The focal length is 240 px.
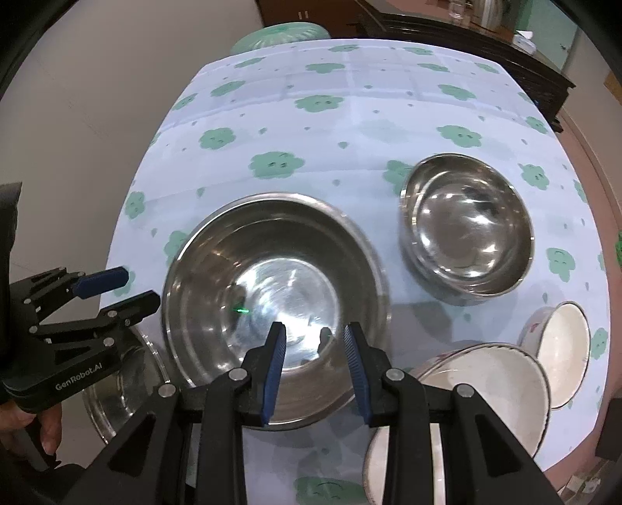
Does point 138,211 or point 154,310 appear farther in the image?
point 138,211

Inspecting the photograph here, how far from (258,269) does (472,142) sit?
1.031ft

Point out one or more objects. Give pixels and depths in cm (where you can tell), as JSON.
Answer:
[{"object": "white enamel basin", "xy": [486, 385], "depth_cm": 16.3}, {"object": "large steel bowl", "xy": [272, 303], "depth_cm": 21.9}, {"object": "small white bowl", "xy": [563, 349]}, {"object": "smaller steel bowls", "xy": [469, 232], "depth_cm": 17.7}, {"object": "white plate", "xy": [378, 461], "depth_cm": 11.4}]

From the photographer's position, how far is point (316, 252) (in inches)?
8.06

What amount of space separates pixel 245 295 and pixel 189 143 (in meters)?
0.269

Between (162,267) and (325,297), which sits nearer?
(325,297)

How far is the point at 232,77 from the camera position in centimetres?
35.3

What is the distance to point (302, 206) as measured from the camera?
0.178 metres

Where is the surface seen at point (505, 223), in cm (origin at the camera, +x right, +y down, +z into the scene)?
(16.9, -3.8, 15.8)

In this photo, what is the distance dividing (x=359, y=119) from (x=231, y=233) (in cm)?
22.1

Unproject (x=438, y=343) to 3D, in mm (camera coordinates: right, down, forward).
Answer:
(112, 68, 186)

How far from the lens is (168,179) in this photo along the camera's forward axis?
0.289 metres

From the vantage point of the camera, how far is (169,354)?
0.160 m

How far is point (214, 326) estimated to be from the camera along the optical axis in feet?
0.681

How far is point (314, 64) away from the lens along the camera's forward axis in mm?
326

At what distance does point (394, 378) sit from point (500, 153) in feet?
1.102

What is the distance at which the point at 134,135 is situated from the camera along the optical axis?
0.512 m

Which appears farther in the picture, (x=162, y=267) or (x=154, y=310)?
(x=162, y=267)
